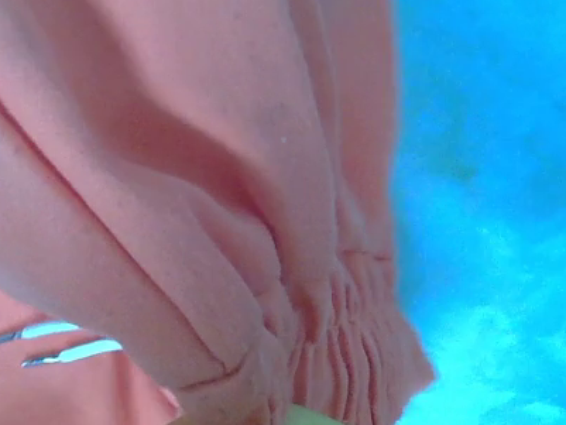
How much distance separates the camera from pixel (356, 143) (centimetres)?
About 23.3 cm from the camera.
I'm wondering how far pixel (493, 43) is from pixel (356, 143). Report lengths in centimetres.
Close to 8.8 cm.
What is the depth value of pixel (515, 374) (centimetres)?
It's roughly 26.3 cm from the lens.
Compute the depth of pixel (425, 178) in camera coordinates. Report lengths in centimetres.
Looks like 25.8 cm.
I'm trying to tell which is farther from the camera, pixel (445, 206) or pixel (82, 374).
Pixel (445, 206) is more distant.
